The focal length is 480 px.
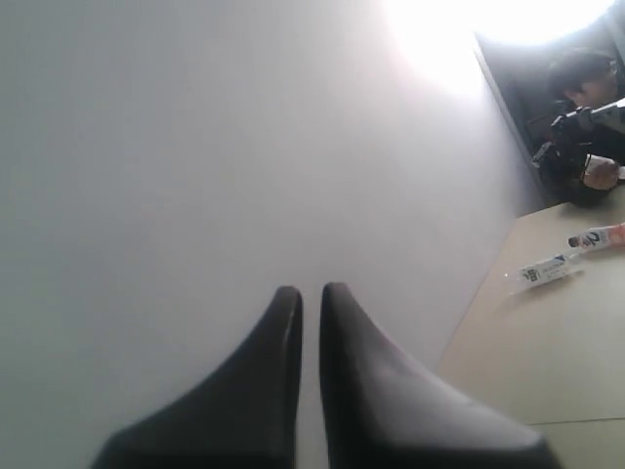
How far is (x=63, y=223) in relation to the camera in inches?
24.63

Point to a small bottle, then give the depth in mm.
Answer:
(599, 238), 1376 mm

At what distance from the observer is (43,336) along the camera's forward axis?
56.6 cm

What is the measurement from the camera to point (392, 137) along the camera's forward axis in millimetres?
1428

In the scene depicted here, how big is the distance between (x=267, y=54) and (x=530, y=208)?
1633mm

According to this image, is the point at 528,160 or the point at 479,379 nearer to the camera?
the point at 479,379

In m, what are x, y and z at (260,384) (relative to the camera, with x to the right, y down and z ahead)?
(-0.007, 0.025, 0.071)

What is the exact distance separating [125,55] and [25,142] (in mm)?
236

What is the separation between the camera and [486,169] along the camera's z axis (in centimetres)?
197.7

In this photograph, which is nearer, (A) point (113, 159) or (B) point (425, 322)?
(A) point (113, 159)

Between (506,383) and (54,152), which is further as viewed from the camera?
(506,383)

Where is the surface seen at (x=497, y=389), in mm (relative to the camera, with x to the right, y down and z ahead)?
(385, 364, 999)

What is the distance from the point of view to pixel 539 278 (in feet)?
4.409

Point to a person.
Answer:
(586, 92)

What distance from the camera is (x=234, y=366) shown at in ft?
0.256

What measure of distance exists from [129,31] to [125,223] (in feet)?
1.098

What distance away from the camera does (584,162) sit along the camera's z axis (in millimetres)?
1775

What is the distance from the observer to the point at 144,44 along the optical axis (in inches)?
32.03

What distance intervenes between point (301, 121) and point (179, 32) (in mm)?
327
